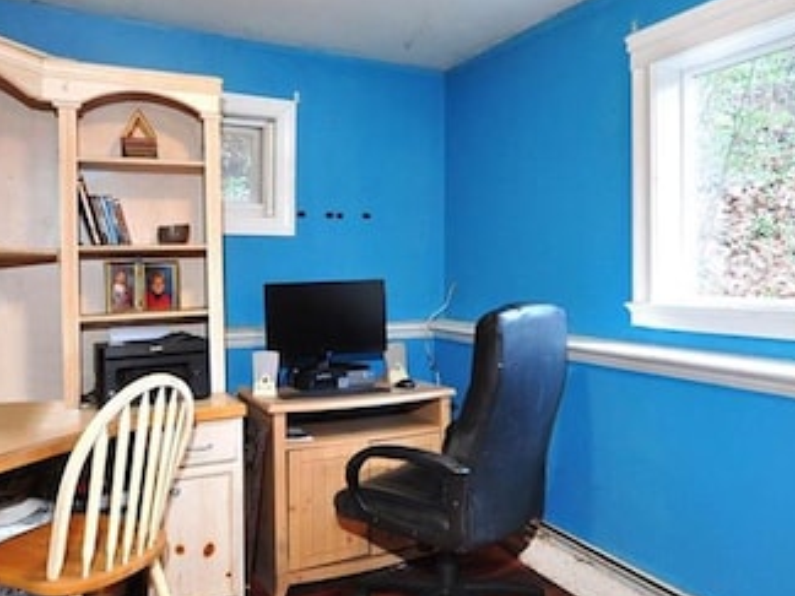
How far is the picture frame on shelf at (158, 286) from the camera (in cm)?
262.3
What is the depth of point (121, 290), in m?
2.59
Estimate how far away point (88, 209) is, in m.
2.41
